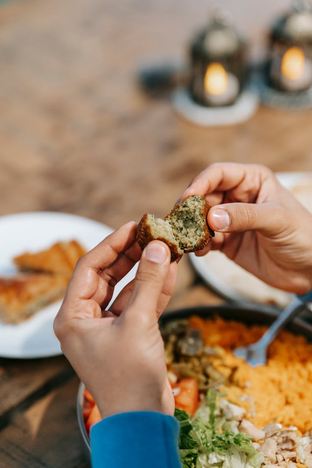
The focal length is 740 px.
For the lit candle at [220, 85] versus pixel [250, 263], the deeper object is the lit candle at [220, 85].
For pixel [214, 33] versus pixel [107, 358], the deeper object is pixel [214, 33].
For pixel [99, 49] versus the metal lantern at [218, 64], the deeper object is pixel [99, 49].
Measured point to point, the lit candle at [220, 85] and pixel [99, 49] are 28.0 cm apart.
